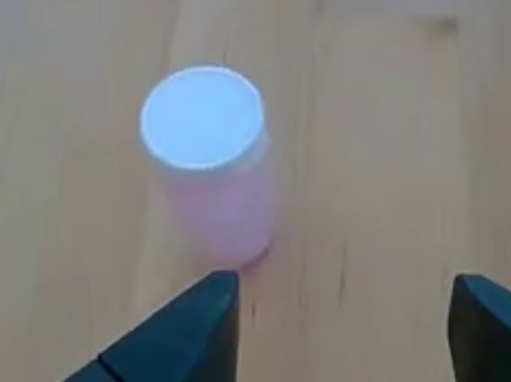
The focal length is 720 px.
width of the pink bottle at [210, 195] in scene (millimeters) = 25
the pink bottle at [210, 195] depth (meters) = 0.161
